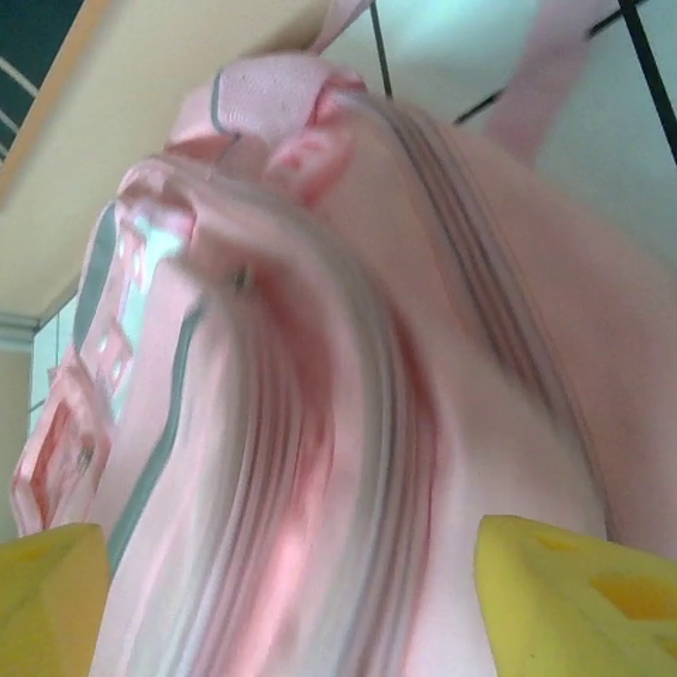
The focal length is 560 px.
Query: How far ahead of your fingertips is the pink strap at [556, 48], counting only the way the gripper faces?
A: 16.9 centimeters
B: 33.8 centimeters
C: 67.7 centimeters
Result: A
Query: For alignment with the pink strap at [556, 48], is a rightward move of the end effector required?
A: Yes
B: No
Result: A
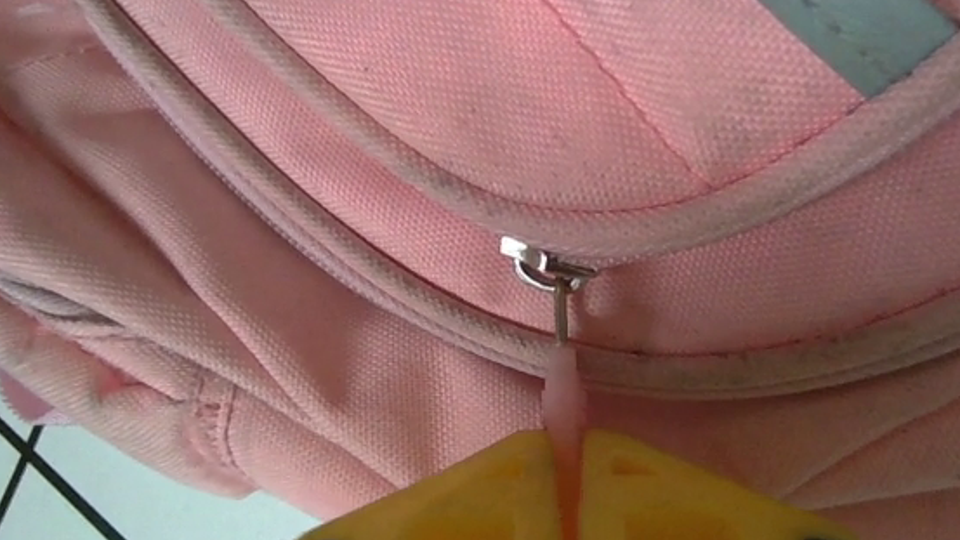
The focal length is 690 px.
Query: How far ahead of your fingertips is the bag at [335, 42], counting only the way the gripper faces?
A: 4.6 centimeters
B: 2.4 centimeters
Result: B
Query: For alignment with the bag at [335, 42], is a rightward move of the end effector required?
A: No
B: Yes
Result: A
